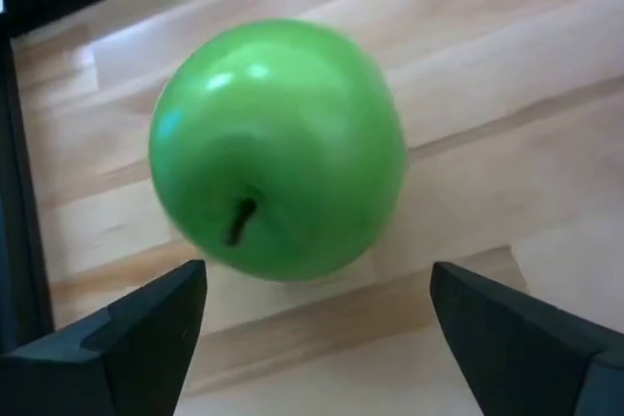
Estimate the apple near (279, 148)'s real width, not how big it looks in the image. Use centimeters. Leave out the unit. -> 8
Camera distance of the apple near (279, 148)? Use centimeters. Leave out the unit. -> 10
